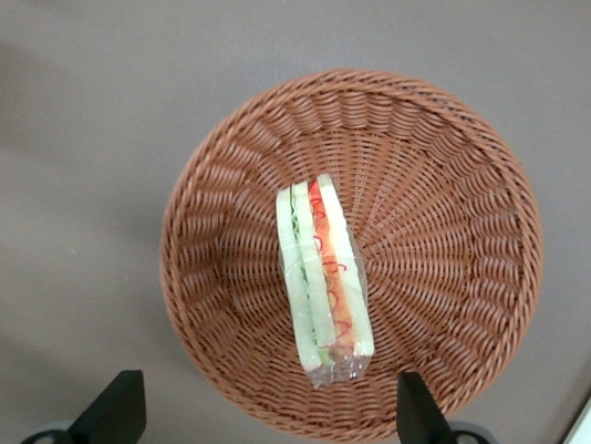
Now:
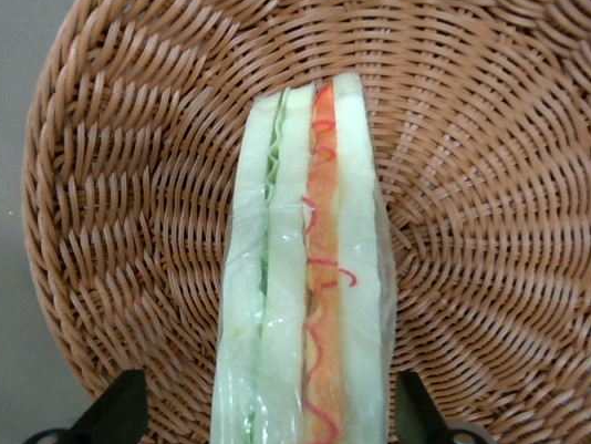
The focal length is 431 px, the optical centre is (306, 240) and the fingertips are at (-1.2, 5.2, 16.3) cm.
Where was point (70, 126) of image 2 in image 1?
[185, 220]
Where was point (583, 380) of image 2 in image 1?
[476, 314]
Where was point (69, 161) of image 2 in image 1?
[184, 237]
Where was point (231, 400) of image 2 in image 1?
[304, 324]
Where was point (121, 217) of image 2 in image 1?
[206, 266]
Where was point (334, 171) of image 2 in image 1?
[326, 222]
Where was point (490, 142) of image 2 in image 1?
[399, 196]
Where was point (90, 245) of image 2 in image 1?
[194, 283]
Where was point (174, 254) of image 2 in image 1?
[236, 284]
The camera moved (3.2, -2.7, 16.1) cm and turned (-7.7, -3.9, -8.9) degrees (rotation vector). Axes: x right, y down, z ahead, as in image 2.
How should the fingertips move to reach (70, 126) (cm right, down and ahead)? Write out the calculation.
Match in image 1: (185, 220)
Lens distortion: small
Without the rotation = (185, 220) rotated by (7.7, 3.9, 8.9) degrees = (223, 146)
Shift in x = 223 - 70 = 153 px
Pixels from centre = 223 - 306 = -83 px
Depth = (focal length × move right - pixels from centre × move ahead) / shift = (431 × 3.2 - (-83) × 16.1) / 153 = (1379.2 - (-1336.3)) / 153 = 2715.5 / 153 = 17.7 cm
Right of the camera = (x - centre x) × depth / focal length = (70 - 306) × 17.7 / 431 = -9.7 cm
Down from the camera = (y - centre y) × depth / focal length = (126 - 240) × 17.7 / 431 = -4.7 cm
From the fingertips = (right, down, depth) - fingertips = (-9.7, -4.7, 17.7) - (-1.2, 5.2, 16.3) = (-8.5, -9.9, 1.4) cm
Is that point where the fingertips would close? no
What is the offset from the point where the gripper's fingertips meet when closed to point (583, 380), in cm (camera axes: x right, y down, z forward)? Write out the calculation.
Match in image 1: (476, 314)
Lens distortion: small
Without the rotation = (476, 314) rotated by (7.7, 3.9, 8.9) degrees = (498, 285)
Shift in y = 285 - 380 = -95 px
Pixels from centre = 285 - 240 = 45 px
Depth = (focal length × move down - pixels from centre × move ahead) / shift = (431 × (-2.7) - 45 × 16.1) / (-95) = (-1163.7 - 724.5) / (-95) = -1888.2 / (-95) = 19.9 cm
Right of the camera ≈ 13.0 cm
Down from the camera ≈ 6.5 cm
From the fingertips = (right, down, depth) - fingertips = (13.0, 6.5, 19.9) - (-1.2, 5.2, 16.3) = (14.2, 1.3, 3.6) cm
Is that point where the fingertips would close? no
